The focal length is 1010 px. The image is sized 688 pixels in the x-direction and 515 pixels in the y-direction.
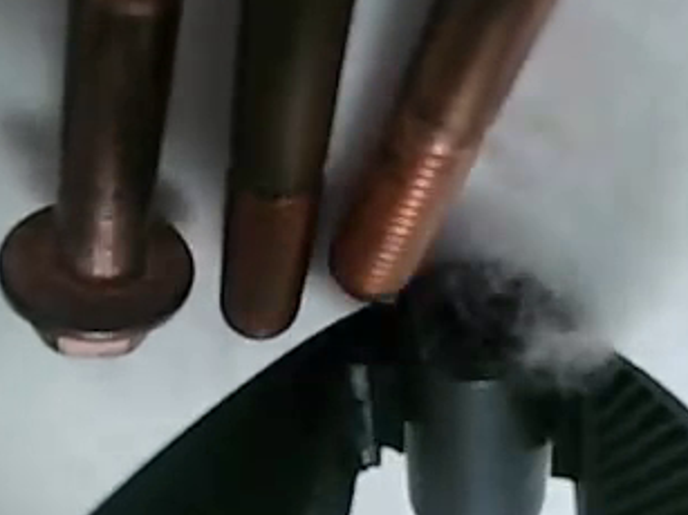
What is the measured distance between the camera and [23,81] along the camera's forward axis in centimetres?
11.3

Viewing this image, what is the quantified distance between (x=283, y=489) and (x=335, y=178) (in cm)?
3.3

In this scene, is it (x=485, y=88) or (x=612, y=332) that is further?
(x=612, y=332)

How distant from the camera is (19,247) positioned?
11.7cm

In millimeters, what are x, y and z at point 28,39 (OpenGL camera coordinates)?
(-32, 22, -108)

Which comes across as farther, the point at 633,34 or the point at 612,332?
the point at 612,332

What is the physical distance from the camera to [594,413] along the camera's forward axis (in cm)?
11.1

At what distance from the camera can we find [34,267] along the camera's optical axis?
0.116 meters

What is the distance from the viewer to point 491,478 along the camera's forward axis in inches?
4.80

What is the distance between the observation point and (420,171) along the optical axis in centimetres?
9.3

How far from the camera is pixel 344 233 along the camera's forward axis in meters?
0.106

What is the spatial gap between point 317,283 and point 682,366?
45 mm

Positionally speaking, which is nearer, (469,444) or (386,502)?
(469,444)

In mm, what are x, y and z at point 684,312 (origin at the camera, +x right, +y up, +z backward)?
(39, -6, -112)

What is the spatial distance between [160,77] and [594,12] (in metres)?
0.041

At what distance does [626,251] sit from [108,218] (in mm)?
55

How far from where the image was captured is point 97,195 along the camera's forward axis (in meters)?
0.107

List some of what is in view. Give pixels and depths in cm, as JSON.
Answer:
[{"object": "copper-coloured bolts", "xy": [115, 3], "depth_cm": 9.1}]
